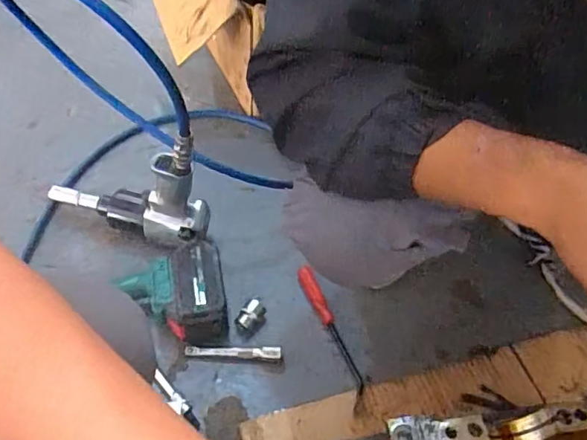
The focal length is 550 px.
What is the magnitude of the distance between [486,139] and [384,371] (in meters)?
0.423

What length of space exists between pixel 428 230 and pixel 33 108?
2.739ft

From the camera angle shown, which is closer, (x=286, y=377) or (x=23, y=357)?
(x=23, y=357)

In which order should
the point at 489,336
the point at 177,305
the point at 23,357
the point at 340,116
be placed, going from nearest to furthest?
the point at 23,357, the point at 340,116, the point at 177,305, the point at 489,336

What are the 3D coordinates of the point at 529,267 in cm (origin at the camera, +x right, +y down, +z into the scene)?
(35.7, 7.3, 83.7)

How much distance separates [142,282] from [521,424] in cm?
48.0

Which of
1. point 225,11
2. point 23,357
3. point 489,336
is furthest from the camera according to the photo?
point 225,11

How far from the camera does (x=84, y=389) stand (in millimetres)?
242

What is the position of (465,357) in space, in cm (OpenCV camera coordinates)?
(23.8, 19.1, 76.6)

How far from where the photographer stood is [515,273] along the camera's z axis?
835mm

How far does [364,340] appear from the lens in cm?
75.1

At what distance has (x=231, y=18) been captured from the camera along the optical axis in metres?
0.909

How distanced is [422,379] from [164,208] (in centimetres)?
42.0

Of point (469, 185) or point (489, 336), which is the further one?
point (489, 336)

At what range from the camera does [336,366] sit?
735 mm

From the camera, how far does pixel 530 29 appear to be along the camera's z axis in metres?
0.427

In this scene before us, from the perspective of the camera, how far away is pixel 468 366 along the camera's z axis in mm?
749

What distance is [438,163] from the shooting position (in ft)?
1.318

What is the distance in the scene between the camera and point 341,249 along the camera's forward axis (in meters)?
0.490

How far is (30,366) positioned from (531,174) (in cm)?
32.5

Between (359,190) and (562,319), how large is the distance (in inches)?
20.14

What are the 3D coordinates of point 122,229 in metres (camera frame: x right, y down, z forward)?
(-0.255, 0.014, 0.825)

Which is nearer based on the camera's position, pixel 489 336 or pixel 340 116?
pixel 340 116
